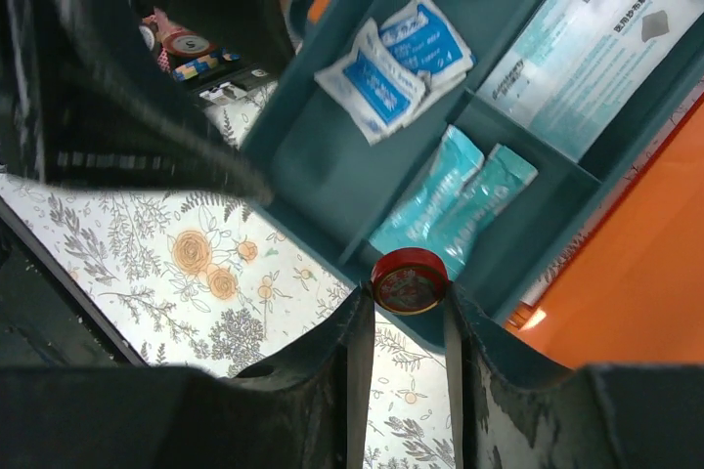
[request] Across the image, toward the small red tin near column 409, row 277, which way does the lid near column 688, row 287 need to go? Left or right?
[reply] left
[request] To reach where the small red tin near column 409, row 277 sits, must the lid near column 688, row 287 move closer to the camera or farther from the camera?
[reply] closer
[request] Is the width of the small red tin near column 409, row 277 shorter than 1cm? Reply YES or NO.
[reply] NO
